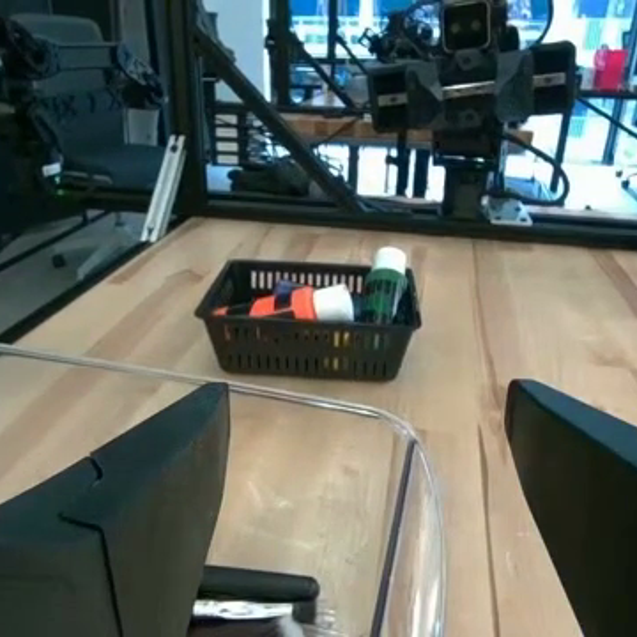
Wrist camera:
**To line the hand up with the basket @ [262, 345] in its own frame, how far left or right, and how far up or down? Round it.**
It's 6 centimetres to the left and 11 centimetres down.

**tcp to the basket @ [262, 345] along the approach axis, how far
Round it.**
Approx. 28 centimetres.

